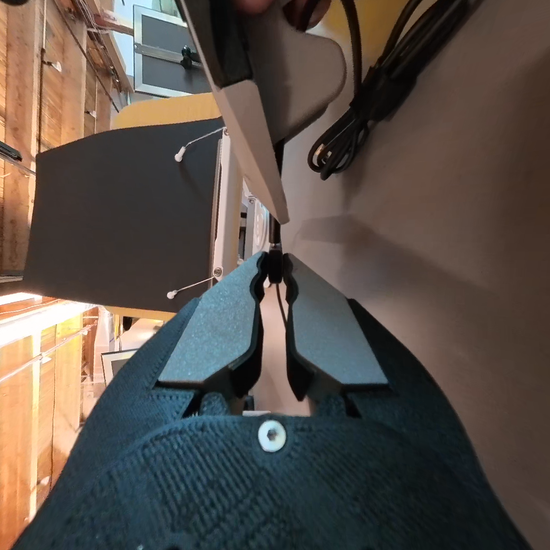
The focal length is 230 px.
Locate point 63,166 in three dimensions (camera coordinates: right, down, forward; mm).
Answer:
(-396, -204, 431)

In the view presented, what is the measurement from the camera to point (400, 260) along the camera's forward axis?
0.137m

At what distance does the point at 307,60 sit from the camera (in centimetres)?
9.7

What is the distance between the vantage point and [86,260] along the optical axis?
393mm

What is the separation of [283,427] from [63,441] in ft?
21.729

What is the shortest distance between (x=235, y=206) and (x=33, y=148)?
4.635 metres

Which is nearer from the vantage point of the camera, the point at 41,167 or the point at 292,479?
the point at 292,479

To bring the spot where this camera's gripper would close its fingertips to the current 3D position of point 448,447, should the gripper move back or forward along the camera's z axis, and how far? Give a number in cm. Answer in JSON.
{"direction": "back", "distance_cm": 10.1}

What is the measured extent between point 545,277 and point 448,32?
0.124 meters

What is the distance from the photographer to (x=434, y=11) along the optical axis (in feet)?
0.362

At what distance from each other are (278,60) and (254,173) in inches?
1.76

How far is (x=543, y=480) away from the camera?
0.250ft

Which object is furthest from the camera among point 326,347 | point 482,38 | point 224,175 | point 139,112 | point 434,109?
point 139,112

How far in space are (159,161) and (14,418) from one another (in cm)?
498.8

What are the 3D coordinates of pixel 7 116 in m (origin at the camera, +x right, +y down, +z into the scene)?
(-3.519, -2.078, 3.030)

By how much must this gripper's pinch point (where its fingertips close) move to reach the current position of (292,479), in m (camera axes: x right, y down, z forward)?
(0.004, 0.053, -0.109)

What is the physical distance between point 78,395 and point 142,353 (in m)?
6.249

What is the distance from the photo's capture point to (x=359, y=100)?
0.152 m

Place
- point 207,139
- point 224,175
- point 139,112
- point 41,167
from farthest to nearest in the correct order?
point 41,167 > point 139,112 > point 207,139 > point 224,175

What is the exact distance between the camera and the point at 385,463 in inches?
1.80

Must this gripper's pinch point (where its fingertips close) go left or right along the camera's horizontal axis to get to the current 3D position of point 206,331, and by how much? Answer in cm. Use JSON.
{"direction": "left", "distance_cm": 2.4}

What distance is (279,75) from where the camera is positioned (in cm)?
9.8

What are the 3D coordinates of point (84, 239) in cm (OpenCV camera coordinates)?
(-33.0, -6.1, 39.9)

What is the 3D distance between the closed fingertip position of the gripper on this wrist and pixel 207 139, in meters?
0.275

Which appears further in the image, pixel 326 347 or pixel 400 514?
pixel 326 347

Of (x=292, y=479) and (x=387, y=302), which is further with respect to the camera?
(x=387, y=302)

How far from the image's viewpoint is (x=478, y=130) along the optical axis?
101 mm
